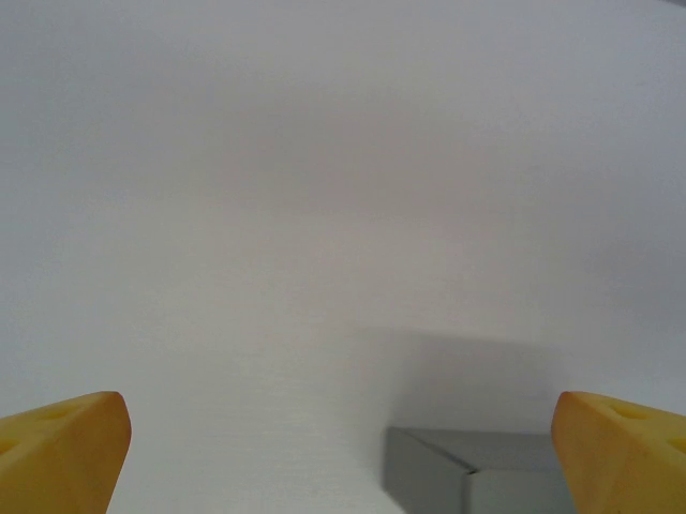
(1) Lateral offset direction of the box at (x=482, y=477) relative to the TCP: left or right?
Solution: right
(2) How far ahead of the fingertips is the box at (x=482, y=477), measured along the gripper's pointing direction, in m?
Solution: 0.050
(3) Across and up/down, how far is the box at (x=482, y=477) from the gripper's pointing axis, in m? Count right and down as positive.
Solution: [0.058, 0.090]
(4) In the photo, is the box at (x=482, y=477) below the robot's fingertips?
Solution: yes
